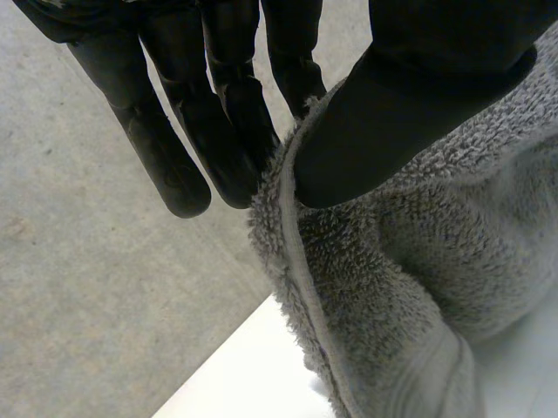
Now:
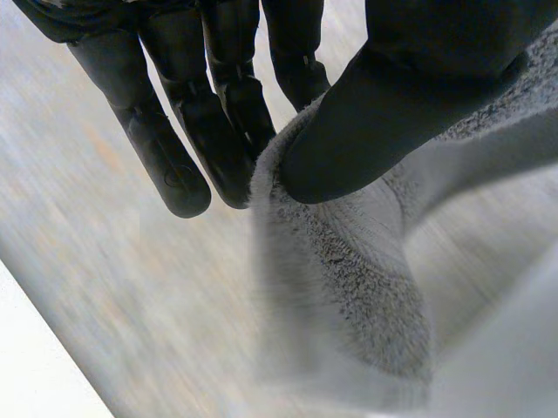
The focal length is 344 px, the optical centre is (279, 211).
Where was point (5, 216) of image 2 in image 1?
out of view
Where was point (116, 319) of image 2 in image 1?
out of view
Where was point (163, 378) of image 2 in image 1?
out of view
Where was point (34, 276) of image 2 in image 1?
out of view
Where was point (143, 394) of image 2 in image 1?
out of view
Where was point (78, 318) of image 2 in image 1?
out of view
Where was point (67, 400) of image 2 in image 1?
out of view
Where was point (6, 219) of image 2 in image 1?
out of view
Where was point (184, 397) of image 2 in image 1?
out of view
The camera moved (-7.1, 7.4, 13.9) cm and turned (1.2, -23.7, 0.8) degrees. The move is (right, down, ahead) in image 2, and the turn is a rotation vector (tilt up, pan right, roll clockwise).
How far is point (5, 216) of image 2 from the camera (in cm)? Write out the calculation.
In image 1: out of view, so can't triangulate
Depth by eye ≈ 53.4 cm
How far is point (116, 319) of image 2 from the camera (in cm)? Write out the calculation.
In image 1: out of view, so can't triangulate
Depth by eye ≈ 52.4 cm
